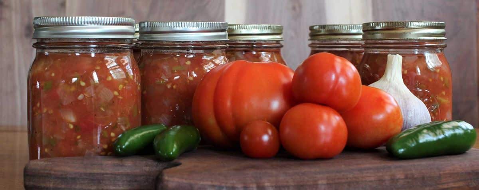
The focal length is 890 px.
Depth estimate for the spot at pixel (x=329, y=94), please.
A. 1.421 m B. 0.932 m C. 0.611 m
C

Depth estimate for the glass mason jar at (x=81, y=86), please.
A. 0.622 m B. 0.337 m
A

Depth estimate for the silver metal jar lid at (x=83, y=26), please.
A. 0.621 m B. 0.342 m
A

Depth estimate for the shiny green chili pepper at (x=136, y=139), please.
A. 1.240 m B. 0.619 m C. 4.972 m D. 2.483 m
B

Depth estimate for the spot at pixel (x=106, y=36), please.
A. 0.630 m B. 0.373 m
A

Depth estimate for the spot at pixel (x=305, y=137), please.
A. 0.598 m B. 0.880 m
A

